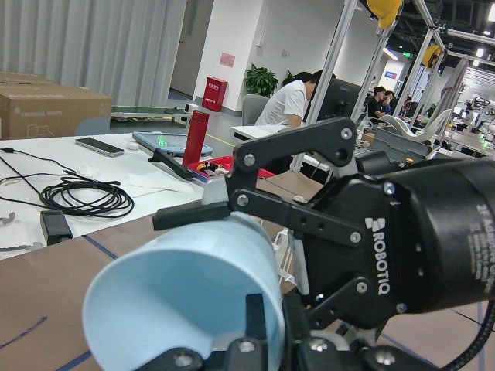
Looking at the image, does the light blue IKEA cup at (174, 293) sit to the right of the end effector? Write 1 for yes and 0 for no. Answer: 0
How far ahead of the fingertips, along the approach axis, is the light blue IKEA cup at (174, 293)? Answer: 3.7 centimetres.
